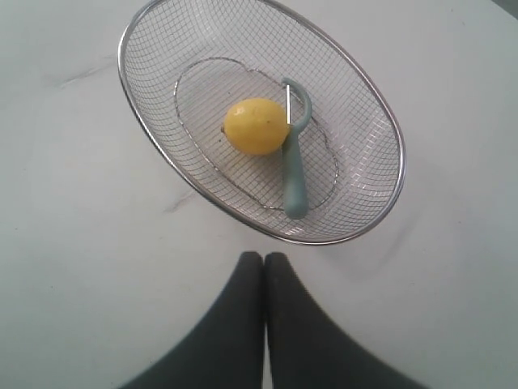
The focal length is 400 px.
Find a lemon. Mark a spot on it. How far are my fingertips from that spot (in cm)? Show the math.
Where the fingertips would meet: at (263, 289), depth ≈ 12.0 cm
Lemon: at (256, 127), depth ≈ 37.0 cm
Forward = object depth - fingertip depth = 37.0 - 12.0 = 25.0 cm
Right of the fingertips ≈ -0.4 cm
Down from the fingertips ≈ -8.0 cm
Total distance = √(forward² + right² + down²) = √(25.0² + (-0.4)² + (-8.0)²) = 26.3 cm
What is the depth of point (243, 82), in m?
0.46
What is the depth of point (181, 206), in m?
0.39
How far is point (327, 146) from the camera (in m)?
0.44
